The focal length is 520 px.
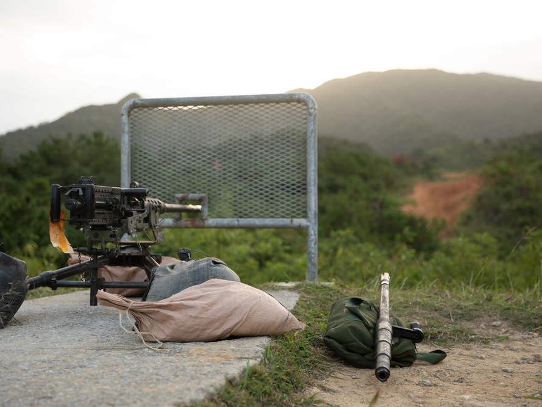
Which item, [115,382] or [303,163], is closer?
[115,382]

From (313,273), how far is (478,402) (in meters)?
2.37

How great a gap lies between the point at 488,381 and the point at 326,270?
459 cm

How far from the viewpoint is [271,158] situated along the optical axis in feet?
15.7

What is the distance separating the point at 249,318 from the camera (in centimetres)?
267

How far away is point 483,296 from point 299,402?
2.92 meters

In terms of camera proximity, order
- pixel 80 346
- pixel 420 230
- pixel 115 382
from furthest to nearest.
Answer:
pixel 420 230 → pixel 80 346 → pixel 115 382

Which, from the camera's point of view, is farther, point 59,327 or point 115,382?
point 59,327

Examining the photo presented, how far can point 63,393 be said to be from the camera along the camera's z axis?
183 centimetres

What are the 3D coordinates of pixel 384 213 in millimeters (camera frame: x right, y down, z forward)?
(3196, 292, 14768)

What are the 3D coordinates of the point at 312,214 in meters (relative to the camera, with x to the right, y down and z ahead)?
(0.37, 0.10, 4.61)

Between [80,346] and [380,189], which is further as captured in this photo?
[380,189]

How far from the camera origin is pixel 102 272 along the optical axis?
13.6 ft

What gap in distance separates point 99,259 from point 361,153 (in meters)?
26.3

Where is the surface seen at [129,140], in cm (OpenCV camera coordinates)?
(-132, -59, 485)

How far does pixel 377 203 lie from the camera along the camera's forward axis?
1745cm

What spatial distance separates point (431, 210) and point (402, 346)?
96.7 ft

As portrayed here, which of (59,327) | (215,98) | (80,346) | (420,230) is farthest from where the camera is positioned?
(420,230)

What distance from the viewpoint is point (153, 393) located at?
1.84 metres

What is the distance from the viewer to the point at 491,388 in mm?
2616

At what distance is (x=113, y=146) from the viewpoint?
98.6ft

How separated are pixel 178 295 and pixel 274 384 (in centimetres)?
77

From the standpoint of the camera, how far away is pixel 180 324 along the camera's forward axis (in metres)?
2.58
